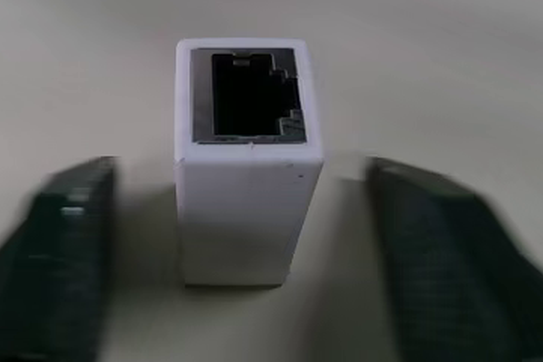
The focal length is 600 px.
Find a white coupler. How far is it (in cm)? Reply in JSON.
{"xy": [247, 161], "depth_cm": 7.3}
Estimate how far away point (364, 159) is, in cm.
10.5
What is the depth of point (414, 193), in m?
0.087
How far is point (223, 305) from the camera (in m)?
0.091
